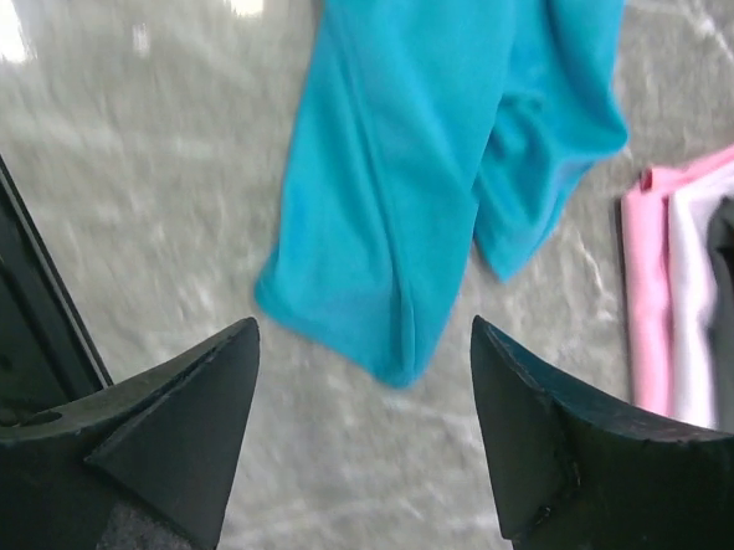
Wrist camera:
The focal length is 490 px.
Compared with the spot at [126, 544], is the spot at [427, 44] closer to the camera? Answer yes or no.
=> No
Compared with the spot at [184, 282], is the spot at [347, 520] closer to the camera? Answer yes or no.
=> No
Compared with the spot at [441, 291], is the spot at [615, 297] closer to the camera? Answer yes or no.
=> No
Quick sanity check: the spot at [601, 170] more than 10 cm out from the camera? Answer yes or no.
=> Yes
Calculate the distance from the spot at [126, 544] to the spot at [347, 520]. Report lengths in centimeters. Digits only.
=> 29.0
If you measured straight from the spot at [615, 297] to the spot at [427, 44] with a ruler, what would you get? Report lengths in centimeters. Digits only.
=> 24.3
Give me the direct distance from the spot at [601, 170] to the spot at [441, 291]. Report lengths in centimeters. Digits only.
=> 15.3
